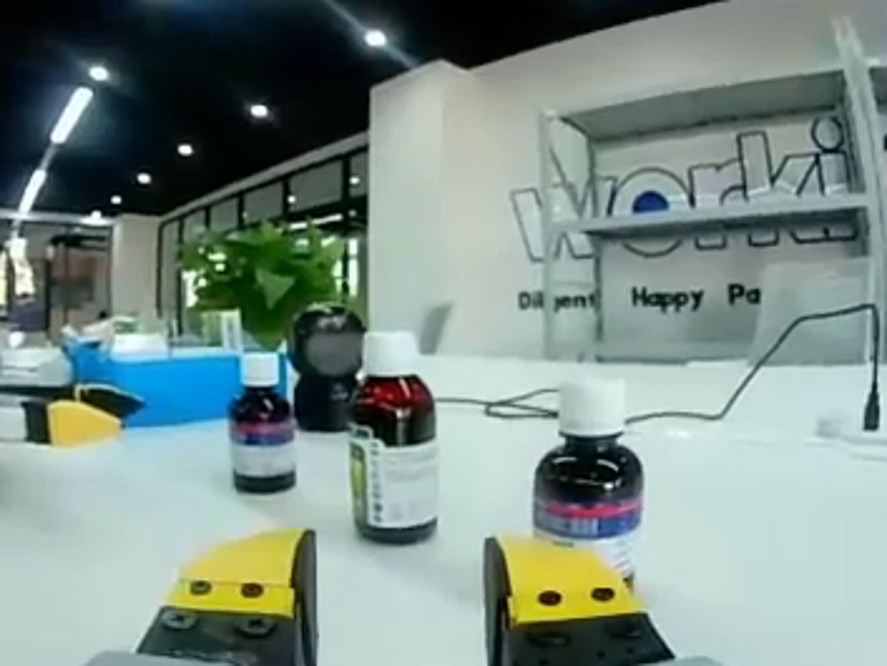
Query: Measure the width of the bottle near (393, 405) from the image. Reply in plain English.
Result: Just about 1.8 inches.
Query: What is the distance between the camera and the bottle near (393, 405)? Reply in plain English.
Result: Maybe 10.6 inches.
